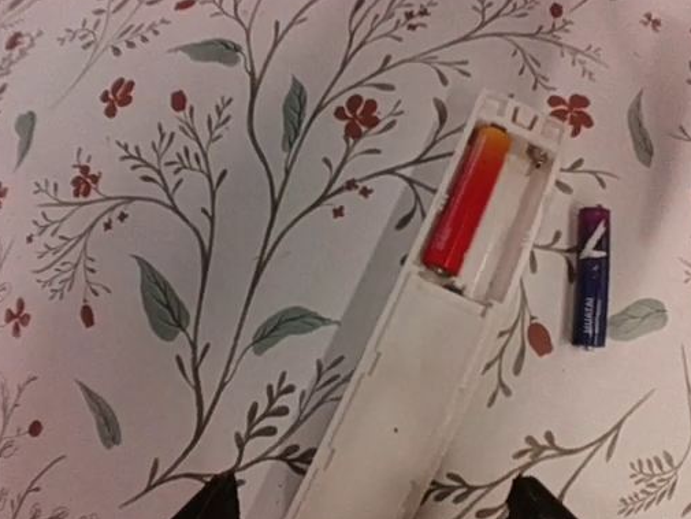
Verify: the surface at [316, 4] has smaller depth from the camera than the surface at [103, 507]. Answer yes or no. No
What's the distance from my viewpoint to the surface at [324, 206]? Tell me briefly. Around 5.7 inches.
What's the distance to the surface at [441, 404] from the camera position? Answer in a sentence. The depth is 4.2 inches.
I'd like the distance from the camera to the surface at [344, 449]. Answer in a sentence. The surface at [344, 449] sits about 4.2 inches away.
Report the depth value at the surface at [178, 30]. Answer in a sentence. The camera is 6.5 inches from the surface at [178, 30].
